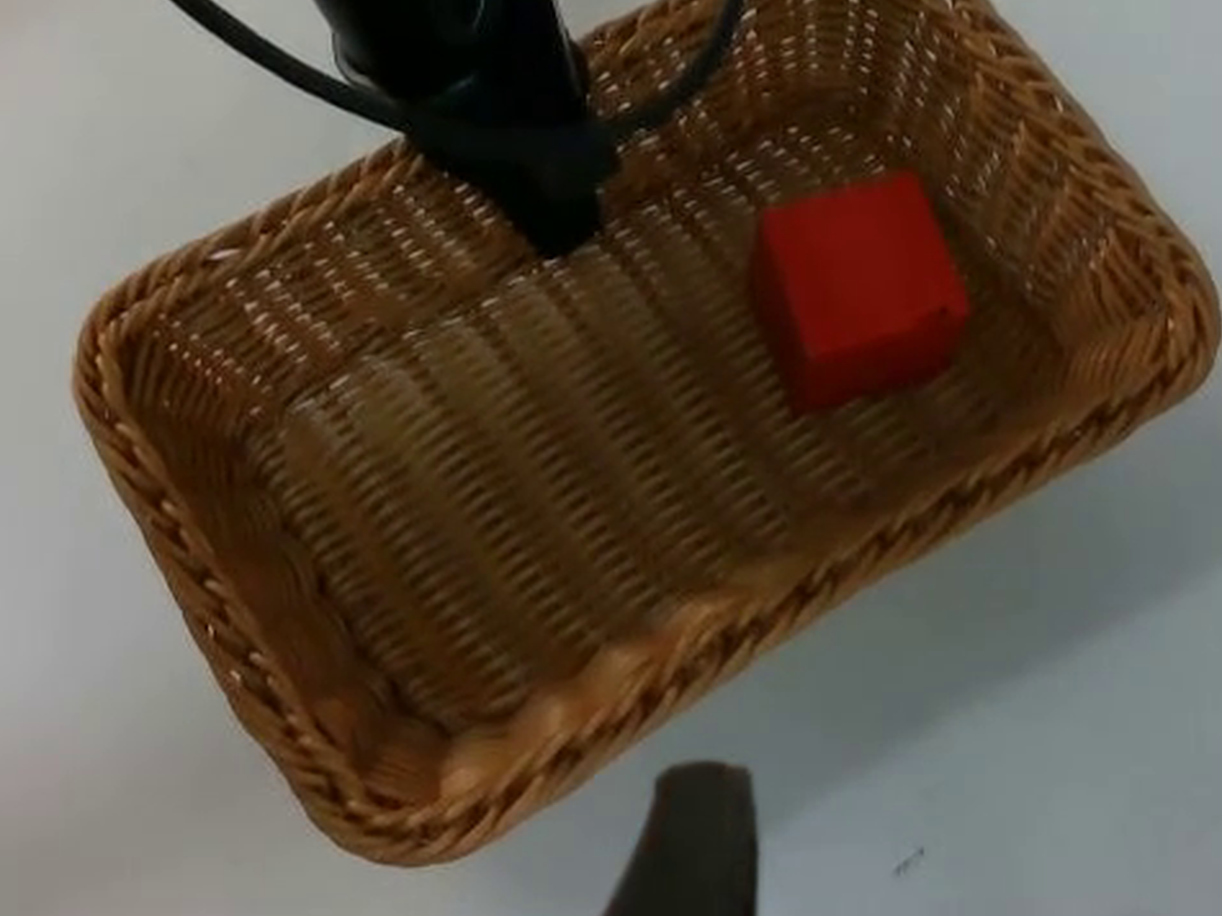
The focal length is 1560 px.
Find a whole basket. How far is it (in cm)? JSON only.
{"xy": [474, 500], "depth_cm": 49.4}
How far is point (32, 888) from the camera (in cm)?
46.0
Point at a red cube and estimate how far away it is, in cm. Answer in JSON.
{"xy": [857, 286], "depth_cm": 46.2}
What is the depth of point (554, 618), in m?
0.480
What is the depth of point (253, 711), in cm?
41.4
